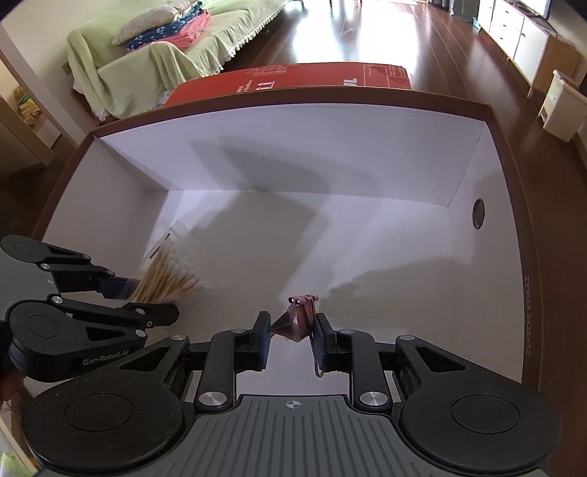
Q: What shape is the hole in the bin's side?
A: The hole is oval.
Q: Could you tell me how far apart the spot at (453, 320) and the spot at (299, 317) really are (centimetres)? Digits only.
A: 12.7
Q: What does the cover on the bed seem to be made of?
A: Fabric
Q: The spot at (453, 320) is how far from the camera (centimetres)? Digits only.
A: 17.8
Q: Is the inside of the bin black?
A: No, it's white.
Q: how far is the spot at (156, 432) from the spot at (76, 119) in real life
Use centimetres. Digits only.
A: 203.3
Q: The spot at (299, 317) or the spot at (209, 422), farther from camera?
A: spot at (299, 317)
